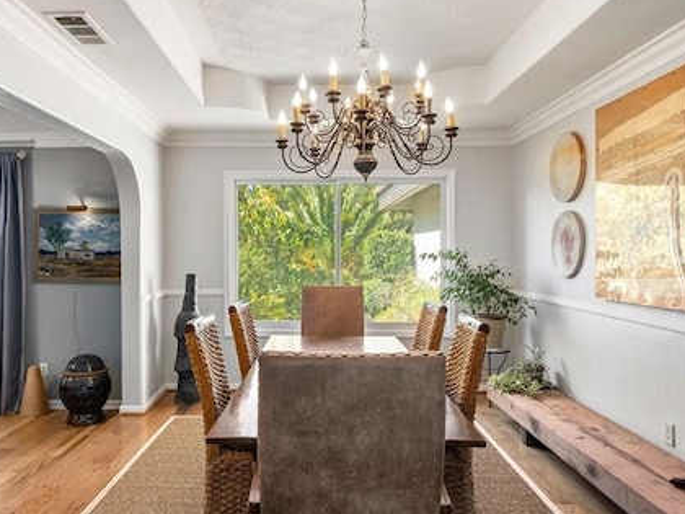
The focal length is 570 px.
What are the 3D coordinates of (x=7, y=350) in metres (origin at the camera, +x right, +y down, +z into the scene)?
(-2.75, 0.76, 4.51)

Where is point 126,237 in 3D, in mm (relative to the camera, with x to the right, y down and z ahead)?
(-1725, -154, 4450)

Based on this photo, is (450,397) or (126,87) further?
(126,87)

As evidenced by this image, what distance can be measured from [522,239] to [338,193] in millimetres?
1684

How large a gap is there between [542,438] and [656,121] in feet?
6.22

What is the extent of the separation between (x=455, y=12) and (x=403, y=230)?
7.92 feet

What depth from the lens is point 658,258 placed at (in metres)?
3.15

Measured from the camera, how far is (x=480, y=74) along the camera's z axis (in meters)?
4.36

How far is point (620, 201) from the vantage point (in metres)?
3.53

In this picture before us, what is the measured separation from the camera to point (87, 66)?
3.23 metres

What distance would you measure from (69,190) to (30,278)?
82 cm

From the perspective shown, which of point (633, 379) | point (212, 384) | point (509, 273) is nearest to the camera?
point (212, 384)

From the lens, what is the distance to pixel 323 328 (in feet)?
13.4

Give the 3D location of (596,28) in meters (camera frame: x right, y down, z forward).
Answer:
(1.22, -1.11, 2.89)

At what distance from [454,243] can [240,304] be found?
2.43m

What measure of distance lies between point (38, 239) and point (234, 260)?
1680 mm

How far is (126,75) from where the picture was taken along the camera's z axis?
11.3 ft

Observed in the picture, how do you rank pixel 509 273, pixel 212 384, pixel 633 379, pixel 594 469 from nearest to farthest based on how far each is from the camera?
pixel 212 384 < pixel 594 469 < pixel 633 379 < pixel 509 273

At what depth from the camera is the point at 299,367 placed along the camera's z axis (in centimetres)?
153

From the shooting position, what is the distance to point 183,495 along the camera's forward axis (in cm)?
296

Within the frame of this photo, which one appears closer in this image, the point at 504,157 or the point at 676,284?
the point at 676,284

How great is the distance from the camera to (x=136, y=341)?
4.50 m

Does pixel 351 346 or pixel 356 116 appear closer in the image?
pixel 356 116
